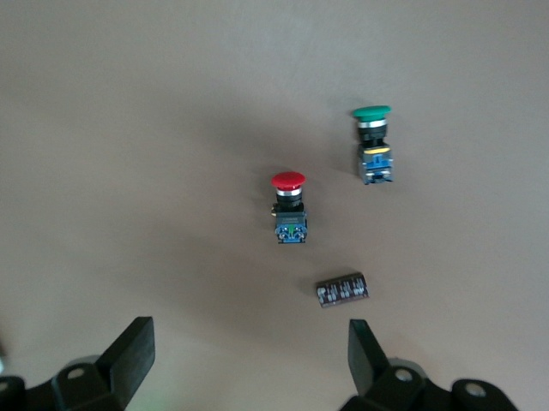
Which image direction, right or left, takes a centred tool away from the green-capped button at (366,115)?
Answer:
Left.
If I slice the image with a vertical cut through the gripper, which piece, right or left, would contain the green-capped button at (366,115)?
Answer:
Right.
